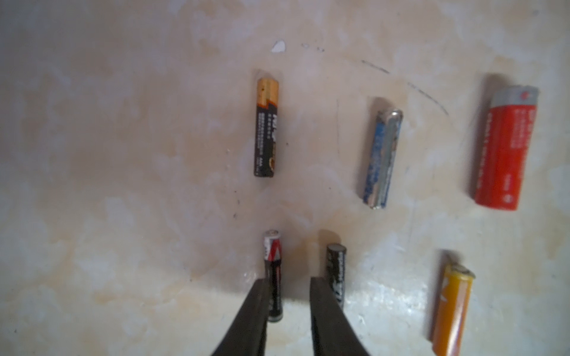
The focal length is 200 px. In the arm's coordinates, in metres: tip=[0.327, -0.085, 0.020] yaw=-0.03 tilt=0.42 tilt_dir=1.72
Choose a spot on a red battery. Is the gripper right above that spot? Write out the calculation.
Red battery: pixel (511, 114)
Going straight down, the gripper lands at: (288, 275)
Error right in the picture ≈ 0.094 m
Error up in the picture ≈ 0.074 m
Picture right, in the arm's axes = (cos(yaw), sin(yaw)) = (cos(-0.03), sin(-0.03)) = (1.000, -0.030)
Picture up, in the arm's axes = (-sin(yaw), cos(yaw)) = (0.030, 1.000)
Move = error right × picture right + error up × picture up = 0.094 × (1.000, -0.030) + 0.074 × (0.030, 1.000) = (0.096, 0.071) m
Goal = tip + move = (0.327, -0.085) + (0.096, 0.071) = (0.423, -0.014) m
Length of the move = √(0.096² + 0.071²) = 0.119 m
Lined up (within 0.02 m)? 0.119 ≥ 0.02, so no
